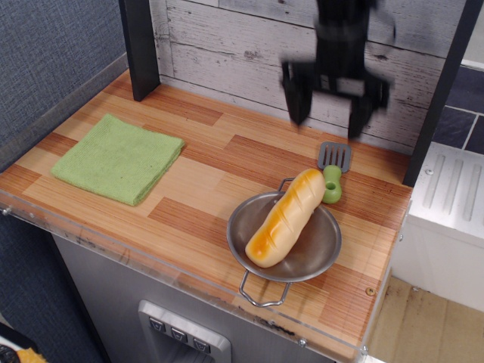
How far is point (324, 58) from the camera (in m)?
0.38
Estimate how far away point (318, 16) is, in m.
0.36
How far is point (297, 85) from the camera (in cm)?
41.6
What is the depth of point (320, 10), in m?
0.36
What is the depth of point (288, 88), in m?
0.42
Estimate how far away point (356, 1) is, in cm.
34.4
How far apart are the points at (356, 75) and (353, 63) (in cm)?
1.1
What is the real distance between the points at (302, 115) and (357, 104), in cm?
6.7
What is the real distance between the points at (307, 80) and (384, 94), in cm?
7.2
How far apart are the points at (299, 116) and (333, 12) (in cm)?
11.2
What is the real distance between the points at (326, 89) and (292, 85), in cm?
3.1
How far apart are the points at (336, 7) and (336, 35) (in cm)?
2.0
